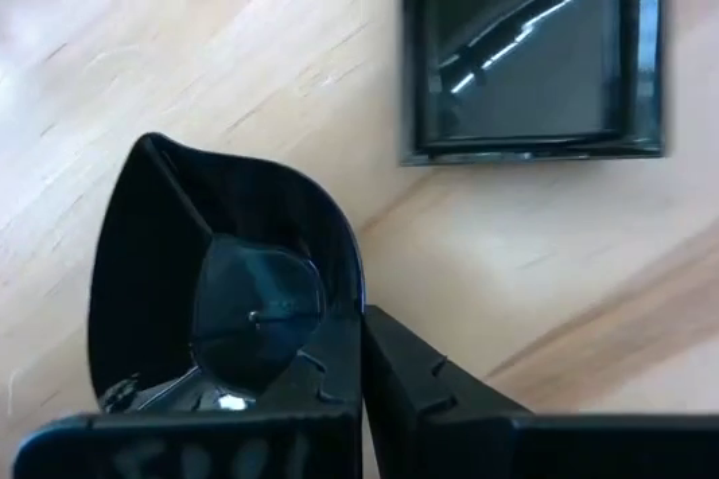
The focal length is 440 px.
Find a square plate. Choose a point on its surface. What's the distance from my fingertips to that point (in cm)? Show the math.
Where the fingertips would meet: pixel (364, 322), depth ≈ 11.0 cm
Square plate: pixel (533, 74), depth ≈ 11.0 cm
Forward = object depth - fingertip depth = 11.0 - 11.0 = 0.0 cm
Right of the fingertips ≈ 4.3 cm
Down from the fingertips ≈ -6.3 cm
Straight-line distance = √(forward² + right² + down²) = √(0.0² + 4.3² + (-6.3)²) = 7.6 cm
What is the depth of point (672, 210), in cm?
11.3
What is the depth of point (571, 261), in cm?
11.8
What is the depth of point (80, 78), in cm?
14.2
